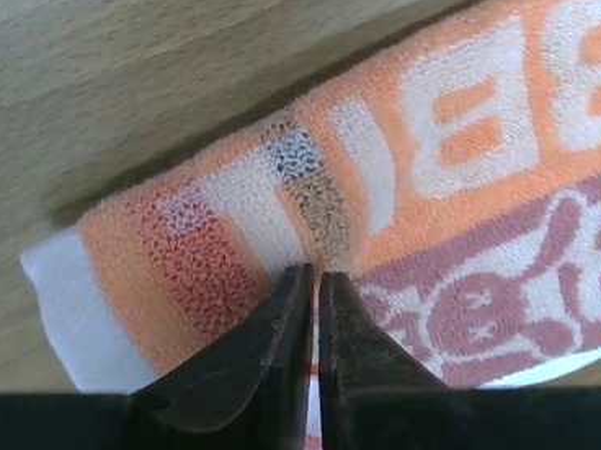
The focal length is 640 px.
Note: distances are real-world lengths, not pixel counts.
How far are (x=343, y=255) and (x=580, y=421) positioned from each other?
125 millimetres

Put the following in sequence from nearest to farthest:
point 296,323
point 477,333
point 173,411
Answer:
point 173,411 → point 296,323 → point 477,333

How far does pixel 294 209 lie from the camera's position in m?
0.15

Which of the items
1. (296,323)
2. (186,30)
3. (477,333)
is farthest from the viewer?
(477,333)

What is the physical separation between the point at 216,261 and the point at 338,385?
0.234 ft

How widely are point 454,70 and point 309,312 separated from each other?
6.5cm

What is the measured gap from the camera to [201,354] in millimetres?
96

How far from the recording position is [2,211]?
15.5cm

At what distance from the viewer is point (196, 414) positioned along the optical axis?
6.9 cm

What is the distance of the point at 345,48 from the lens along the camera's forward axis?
149 millimetres

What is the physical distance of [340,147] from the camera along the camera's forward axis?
0.479 feet

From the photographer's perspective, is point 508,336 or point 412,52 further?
point 508,336

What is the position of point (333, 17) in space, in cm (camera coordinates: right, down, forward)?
(0.8, -4.8, 14.5)

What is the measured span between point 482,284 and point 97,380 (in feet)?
0.34

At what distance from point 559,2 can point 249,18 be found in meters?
0.07

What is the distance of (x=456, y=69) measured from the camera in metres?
0.15

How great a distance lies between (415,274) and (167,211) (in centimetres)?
7.0

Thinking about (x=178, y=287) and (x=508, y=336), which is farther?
(x=508, y=336)

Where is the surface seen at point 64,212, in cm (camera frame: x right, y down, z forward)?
(-5.7, -0.3, 15.8)

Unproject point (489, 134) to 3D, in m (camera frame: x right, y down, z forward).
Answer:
(0.047, -0.022, 0.155)

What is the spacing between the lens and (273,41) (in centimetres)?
14.5

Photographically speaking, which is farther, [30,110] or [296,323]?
[30,110]

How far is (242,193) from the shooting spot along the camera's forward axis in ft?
0.47
